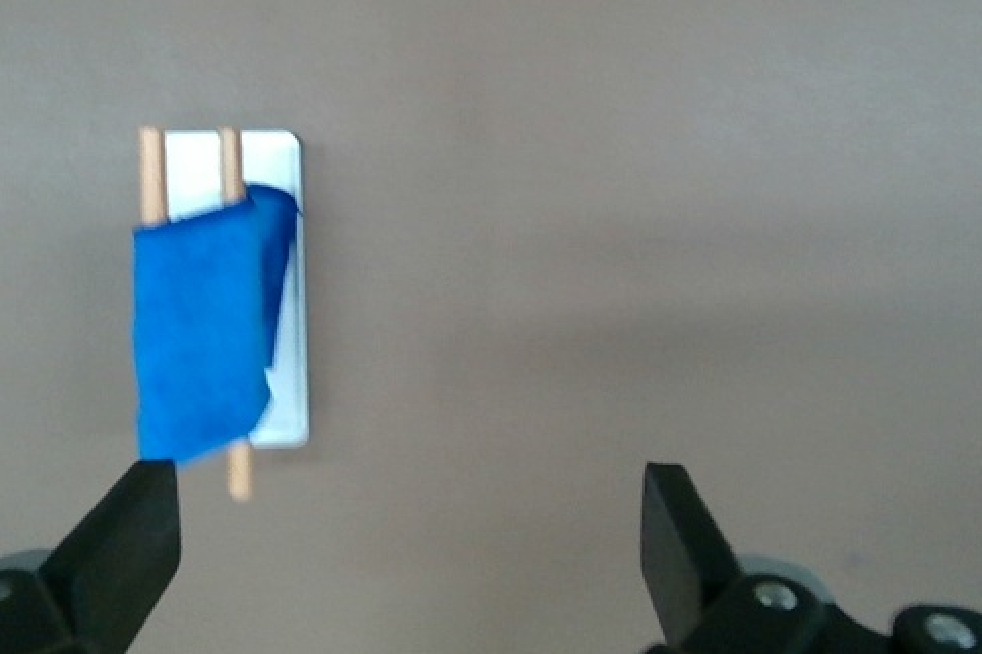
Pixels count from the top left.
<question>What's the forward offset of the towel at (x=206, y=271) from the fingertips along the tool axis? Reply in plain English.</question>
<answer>Roughly 32.0cm ahead of the tips.</answer>
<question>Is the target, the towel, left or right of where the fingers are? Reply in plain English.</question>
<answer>It's left for the towel.</answer>
